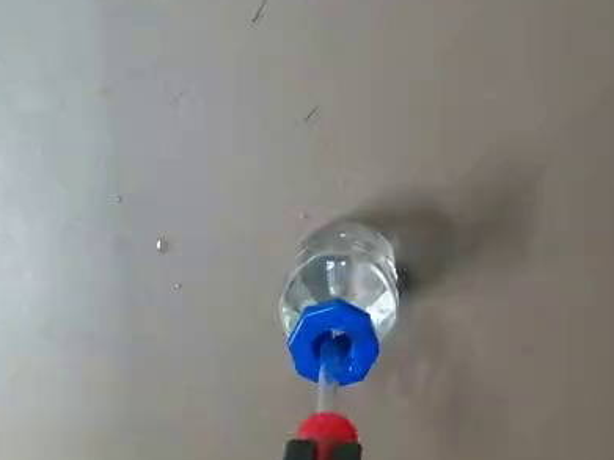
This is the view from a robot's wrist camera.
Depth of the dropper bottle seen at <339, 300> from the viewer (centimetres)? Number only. 24
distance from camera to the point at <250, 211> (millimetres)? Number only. 340
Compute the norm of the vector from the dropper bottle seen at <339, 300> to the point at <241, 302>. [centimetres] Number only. 12
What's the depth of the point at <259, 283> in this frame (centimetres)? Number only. 35
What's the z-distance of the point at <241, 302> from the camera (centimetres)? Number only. 36
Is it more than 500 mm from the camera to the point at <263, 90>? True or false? false
